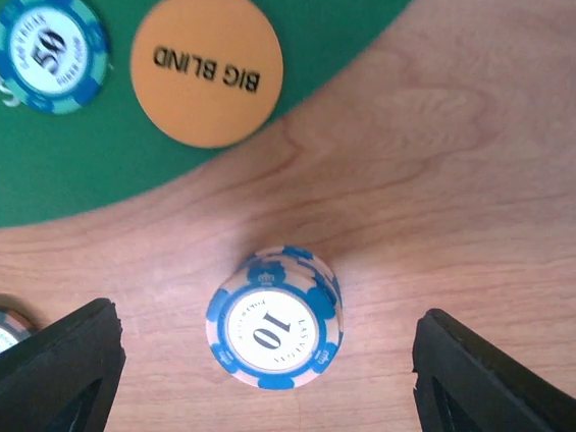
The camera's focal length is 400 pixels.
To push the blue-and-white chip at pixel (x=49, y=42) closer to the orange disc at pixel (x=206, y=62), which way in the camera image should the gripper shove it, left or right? right
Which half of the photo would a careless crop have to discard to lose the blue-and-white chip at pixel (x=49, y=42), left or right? left
